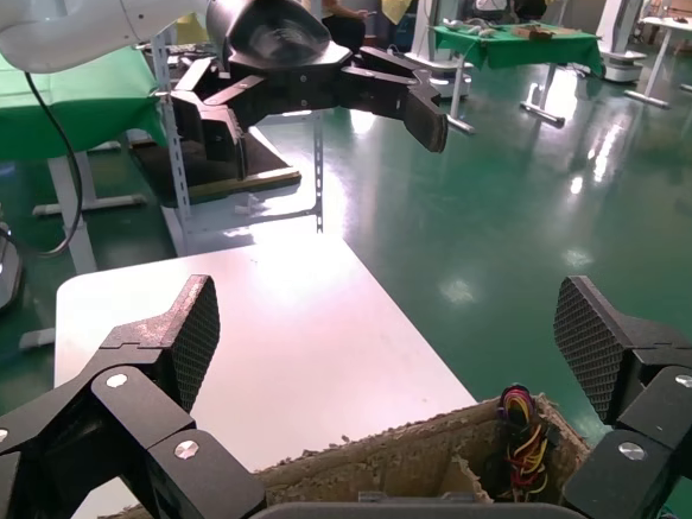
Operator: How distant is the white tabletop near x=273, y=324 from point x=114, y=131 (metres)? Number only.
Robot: 0.82
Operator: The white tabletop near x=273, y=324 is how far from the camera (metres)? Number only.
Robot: 0.92
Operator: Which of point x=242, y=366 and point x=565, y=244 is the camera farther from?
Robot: point x=565, y=244
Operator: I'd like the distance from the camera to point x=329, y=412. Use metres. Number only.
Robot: 0.76
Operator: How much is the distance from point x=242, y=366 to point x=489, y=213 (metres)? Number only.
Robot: 2.20
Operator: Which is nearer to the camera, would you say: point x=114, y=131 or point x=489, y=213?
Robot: point x=114, y=131
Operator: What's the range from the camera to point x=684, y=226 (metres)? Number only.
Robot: 2.76
